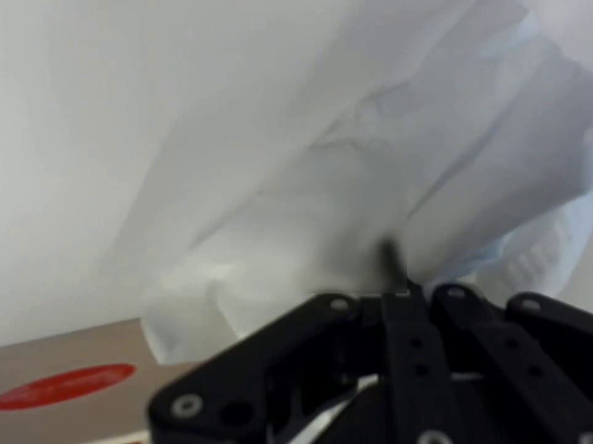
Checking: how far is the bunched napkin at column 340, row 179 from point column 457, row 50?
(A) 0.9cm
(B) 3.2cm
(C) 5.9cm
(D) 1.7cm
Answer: C
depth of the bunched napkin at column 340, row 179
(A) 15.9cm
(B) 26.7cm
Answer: A
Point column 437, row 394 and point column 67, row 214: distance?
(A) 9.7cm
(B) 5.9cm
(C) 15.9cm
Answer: C
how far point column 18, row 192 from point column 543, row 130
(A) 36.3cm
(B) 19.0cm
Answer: B
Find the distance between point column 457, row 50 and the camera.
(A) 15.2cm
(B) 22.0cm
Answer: A
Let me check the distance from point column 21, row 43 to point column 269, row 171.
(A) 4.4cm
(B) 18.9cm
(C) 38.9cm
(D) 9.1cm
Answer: D
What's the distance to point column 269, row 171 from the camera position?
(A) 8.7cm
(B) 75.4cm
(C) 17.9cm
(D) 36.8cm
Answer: C
